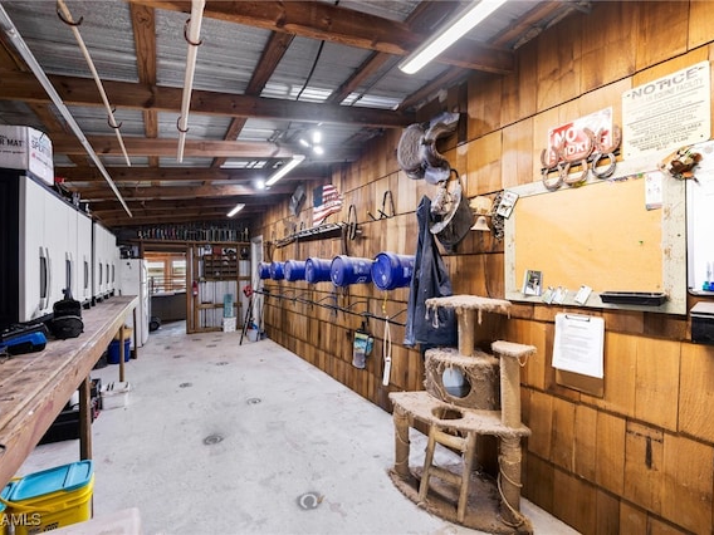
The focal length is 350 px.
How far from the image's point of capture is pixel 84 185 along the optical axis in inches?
192

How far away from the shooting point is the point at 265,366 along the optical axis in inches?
227

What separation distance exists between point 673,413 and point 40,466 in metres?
4.33

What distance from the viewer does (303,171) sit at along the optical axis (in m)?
5.23

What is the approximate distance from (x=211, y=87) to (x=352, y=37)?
1.46m

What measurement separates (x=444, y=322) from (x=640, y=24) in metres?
2.07

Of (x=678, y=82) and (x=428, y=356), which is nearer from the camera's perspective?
(x=678, y=82)

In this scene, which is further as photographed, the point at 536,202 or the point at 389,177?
the point at 389,177

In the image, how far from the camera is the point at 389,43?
206 centimetres

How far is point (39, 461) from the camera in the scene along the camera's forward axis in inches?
114

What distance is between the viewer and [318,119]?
311cm

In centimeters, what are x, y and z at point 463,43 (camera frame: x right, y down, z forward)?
(69, -145, 226)

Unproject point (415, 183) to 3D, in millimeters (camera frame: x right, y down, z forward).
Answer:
(574, -819, 3441)

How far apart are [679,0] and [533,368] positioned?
2085mm

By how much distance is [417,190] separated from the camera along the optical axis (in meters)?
3.41

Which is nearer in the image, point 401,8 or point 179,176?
point 401,8

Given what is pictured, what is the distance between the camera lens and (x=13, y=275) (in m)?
2.24

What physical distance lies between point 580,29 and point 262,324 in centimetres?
763

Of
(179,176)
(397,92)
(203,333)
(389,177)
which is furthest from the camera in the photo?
(203,333)

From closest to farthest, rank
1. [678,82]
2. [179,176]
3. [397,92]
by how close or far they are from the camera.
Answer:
[678,82], [397,92], [179,176]

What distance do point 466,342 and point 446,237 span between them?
81 centimetres

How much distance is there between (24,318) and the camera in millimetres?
2270

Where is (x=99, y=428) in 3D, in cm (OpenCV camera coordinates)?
(-255, 160, 348)
